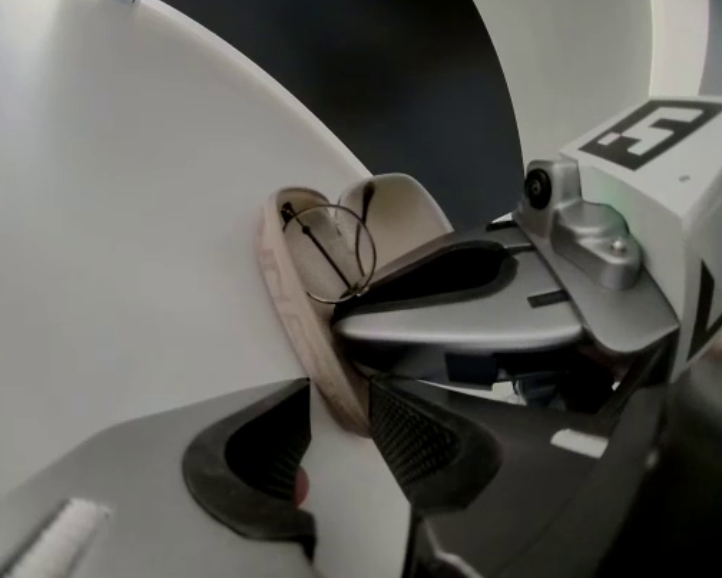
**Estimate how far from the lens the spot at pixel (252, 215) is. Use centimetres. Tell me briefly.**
Estimated at 11.6 centimetres.

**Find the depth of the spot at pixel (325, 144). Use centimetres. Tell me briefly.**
It's about 25.0 centimetres away.

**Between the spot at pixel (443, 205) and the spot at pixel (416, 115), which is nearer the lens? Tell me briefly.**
The spot at pixel (416, 115) is closer to the camera.

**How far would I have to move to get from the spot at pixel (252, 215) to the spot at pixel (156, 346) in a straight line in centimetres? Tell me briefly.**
About 8.9 centimetres apart.

